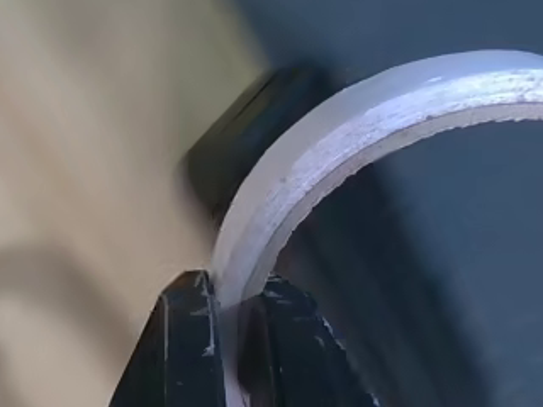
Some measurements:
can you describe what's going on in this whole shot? a dark gripper at the bottom is closed around the edge of a pale, curved ring that looks like a roll of tape. behind it there's a blurry black object, with a tan surface on the left and a dark bluish area on the right.
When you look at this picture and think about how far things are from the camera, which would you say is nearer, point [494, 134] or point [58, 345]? point [58, 345]
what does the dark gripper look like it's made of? it looks like hard black plastic with some scuffs on it.
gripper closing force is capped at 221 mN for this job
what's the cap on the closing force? 221 mN
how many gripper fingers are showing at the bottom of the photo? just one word two
